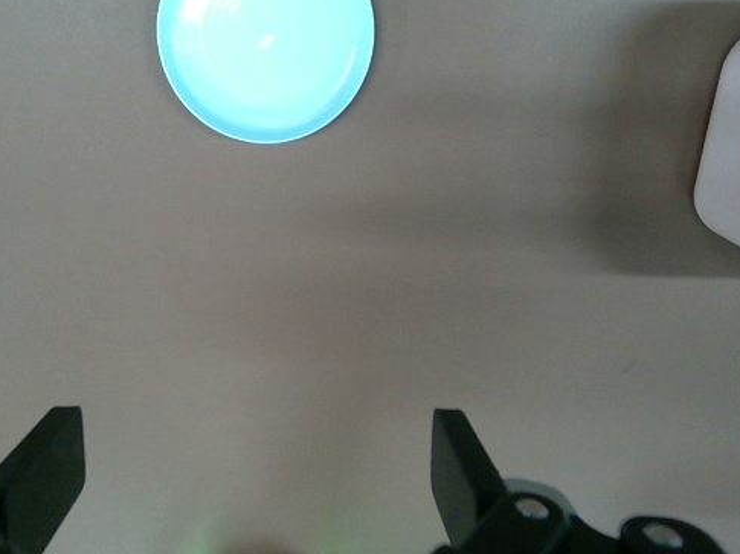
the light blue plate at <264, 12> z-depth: 0.508 metres.
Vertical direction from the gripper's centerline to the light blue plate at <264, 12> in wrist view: Up.
